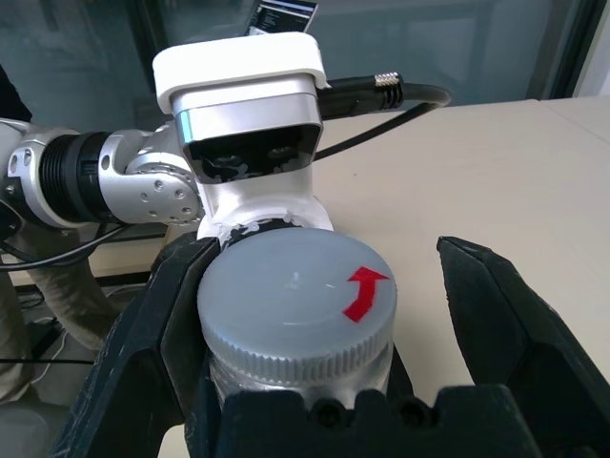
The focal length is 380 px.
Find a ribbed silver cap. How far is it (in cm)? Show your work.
Pixel: (297, 301)
Opposite edges: (200, 318), (396, 294)
Size in the image = sqrt((396 - 200)^2 + (318 - 294)^2) = 197 px
Real size: about 4.6 cm
Distance = focal length * real size / size in the image = 380 * 4.6 / 197 = 8.9 cm
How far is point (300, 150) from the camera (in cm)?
12.9
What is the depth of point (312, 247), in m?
0.10
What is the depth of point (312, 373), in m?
0.08
